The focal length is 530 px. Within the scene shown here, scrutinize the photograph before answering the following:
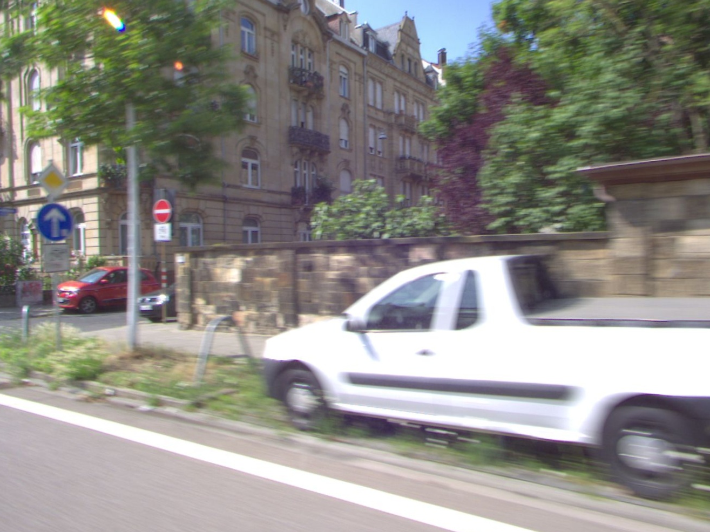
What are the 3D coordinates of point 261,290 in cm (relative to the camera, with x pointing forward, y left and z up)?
(1096, 190, -48)

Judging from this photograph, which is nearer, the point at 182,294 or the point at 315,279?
the point at 315,279

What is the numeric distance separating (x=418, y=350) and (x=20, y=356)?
6760 millimetres

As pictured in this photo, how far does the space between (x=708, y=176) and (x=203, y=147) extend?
21.8 ft

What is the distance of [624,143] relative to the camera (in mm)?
9928

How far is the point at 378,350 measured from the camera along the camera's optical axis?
4413mm

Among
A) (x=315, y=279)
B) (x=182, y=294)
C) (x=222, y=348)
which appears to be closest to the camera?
(x=222, y=348)

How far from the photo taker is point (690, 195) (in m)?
6.55

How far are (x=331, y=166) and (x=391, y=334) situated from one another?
32.8 m

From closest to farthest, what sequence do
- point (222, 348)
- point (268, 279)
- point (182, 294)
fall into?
point (222, 348), point (268, 279), point (182, 294)

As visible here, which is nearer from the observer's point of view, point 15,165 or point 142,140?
point 142,140

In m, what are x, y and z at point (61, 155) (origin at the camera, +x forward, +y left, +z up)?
(26.90, 14.36, 5.23)

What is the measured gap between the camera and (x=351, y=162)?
3837 centimetres

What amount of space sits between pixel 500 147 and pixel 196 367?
21.9 feet

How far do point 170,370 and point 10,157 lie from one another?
28938 mm

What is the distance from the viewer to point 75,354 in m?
7.24

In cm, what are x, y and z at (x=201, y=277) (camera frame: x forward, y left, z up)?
(1201, 341, -25)

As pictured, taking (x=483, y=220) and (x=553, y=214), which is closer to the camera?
(x=553, y=214)

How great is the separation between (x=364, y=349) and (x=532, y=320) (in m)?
1.45

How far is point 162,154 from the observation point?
7132 mm

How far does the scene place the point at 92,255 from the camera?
23.7 meters

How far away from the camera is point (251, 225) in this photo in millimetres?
31287

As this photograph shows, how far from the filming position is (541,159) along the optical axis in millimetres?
10214
